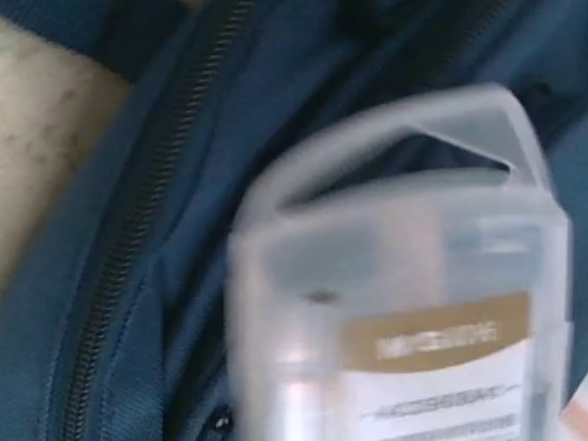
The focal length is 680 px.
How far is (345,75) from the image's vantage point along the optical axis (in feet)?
0.478

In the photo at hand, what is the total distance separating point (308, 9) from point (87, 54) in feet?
0.186

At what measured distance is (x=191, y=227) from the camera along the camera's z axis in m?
0.140

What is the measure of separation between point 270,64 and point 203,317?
0.055m

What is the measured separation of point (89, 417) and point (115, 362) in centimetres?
1.3

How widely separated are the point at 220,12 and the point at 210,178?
0.032 m

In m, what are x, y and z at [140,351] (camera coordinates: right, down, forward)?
(-0.032, 0.028, 0.145)

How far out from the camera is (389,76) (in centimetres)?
14.5

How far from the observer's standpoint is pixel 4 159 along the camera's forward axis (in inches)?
6.54

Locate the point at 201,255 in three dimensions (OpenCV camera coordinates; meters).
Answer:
(-0.019, 0.007, 0.144)

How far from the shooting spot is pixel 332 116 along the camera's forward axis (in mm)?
145

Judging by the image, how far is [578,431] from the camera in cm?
76.6

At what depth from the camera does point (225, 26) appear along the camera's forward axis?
12.6 cm

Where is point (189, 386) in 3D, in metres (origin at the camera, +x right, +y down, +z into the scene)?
(-0.023, 0.037, 0.153)

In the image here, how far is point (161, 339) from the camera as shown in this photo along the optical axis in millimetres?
148

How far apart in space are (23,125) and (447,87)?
9.7 cm

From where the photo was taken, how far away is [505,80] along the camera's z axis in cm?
15.4
